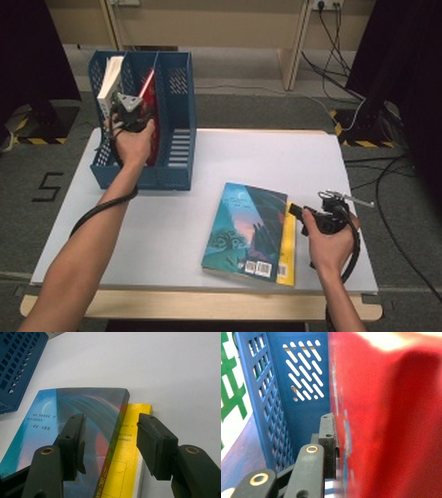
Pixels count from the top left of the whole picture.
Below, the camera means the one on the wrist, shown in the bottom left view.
<question>If I'm looking through this camera, how far away is point column 155, row 422?
1: 87mm 2: 149mm</question>
<answer>1</answer>
<question>In the actual world, point column 155, row 422 is how far from the teal book at pixel column 45, row 416?
1: 52mm 2: 94mm 3: 170mm</question>
<answer>3</answer>
<question>how far away is point column 201, row 381 from the camera in this shot
1: 305mm 2: 182mm 3: 109mm 4: 65mm</question>
<answer>2</answer>
